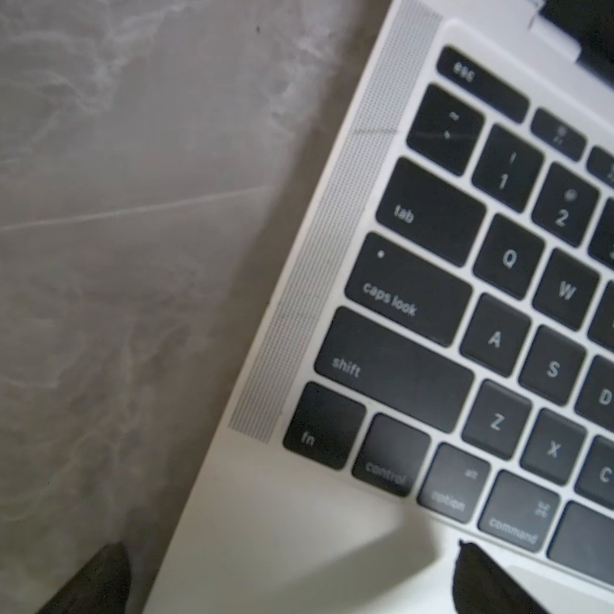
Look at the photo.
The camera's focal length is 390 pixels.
Prompt: How far should you strafe to line up with the laptop located at (x=546, y=369)? Report lengths in centimetres.
Response: right 6.8 centimeters

Prompt: If the end effector travels 4 centimeters straight along where it's pointed, does it stop short of the laptop located at (x=546, y=369)?
Response: no

